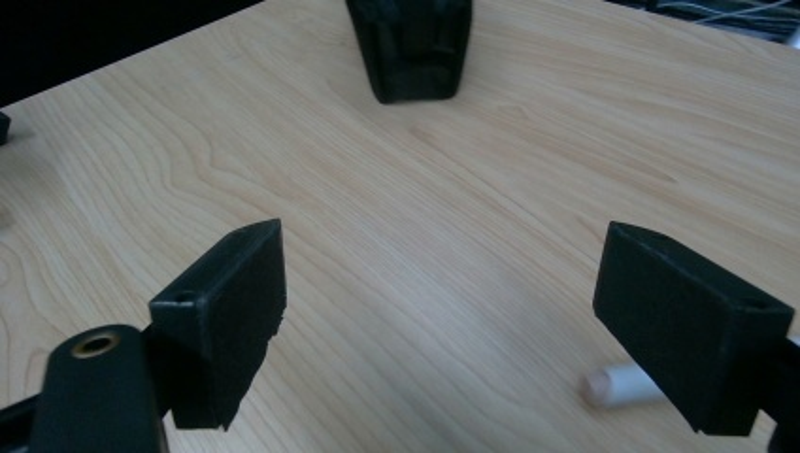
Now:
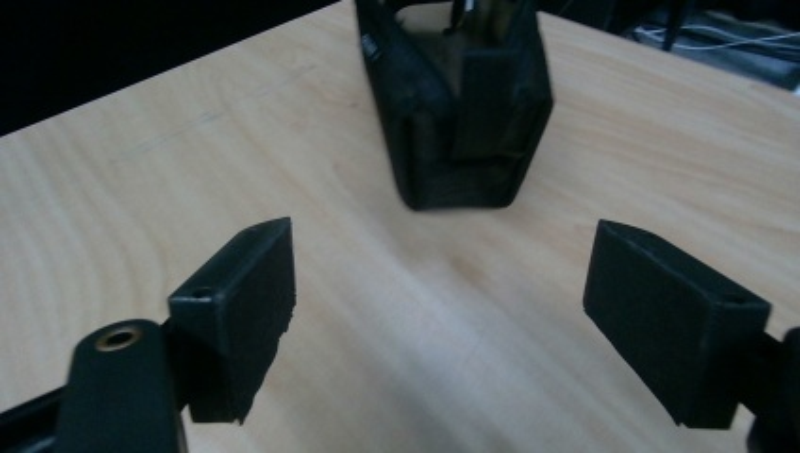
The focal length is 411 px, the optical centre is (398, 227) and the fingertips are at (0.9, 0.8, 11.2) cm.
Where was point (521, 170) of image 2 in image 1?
[457, 68]
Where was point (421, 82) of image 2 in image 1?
[380, 1]
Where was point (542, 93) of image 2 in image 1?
[461, 3]
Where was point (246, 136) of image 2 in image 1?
[261, 67]
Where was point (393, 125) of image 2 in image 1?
[363, 32]
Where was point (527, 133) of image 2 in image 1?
[456, 35]
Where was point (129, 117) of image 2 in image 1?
[171, 60]
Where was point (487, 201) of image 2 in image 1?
[438, 94]
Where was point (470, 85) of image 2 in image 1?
[409, 2]
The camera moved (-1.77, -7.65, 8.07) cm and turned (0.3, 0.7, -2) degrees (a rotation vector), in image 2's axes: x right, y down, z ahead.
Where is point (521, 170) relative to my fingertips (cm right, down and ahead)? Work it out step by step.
In image 1: (457, 68)
Lens distortion: small
Corrected for the turn = (457, 68) rotated by (-0.3, -0.7, 2) degrees = (457, 73)
Shift in y = 73 - 170 = -97 px
Pixels from centre = 73 - 227 = -154 px
Depth = (focal length × move down - pixels from centre × move ahead) / shift = (411 × (-7.65) - (-154) × 8.07) / (-97) = (-3144.15 - (-1242.78)) / (-97) = -1901.37 / (-97) = 19.6 cm
Right of the camera = (x - centre x) × depth / focal length = (521 - 398) × 19.6 / 411 = 5.9 cm
Down from the camera = (y - centre y) × depth / focal length = (170 - 227) × 19.6 / 411 = -2.7 cm
From the fingertips = (right, down, depth) - fingertips = (5.9, -2.7, 19.6) - (0.9, 0.8, 11.2) = (5.0, -3.5, 8.4) cm
Between the fingers? no
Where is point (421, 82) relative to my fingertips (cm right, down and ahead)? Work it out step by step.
In image 1: (380, 1)
Lens distortion: small
Corrected for the turn = (380, 1) rotated by (-0.3, -0.7, 2) degrees = (383, 3)
Shift in y = 3 - 82 = -79 px
Pixels from centre = 3 - 227 = -224 px
Depth = (focal length × move down - pixels from centre × move ahead) / shift = (411 × (-7.65) - (-224) × 8.07) / (-79) = (-3144.15 - (-1807.68)) / (-79) = -1336.47 / (-79) = 16.9 cm
Right of the camera = (x - centre x) × depth / focal length = (421 - 398) × 16.9 / 411 = 0.9 cm
Down from the camera = (y - centre y) × depth / focal length = (82 - 227) × 16.9 / 411 = -6.0 cm
From the fingertips = (right, down, depth) - fingertips = (0.9, -6.0, 16.9) - (0.9, 0.8, 11.2) = (0.0, -6.8, 5.7) cm
Between the fingers? no
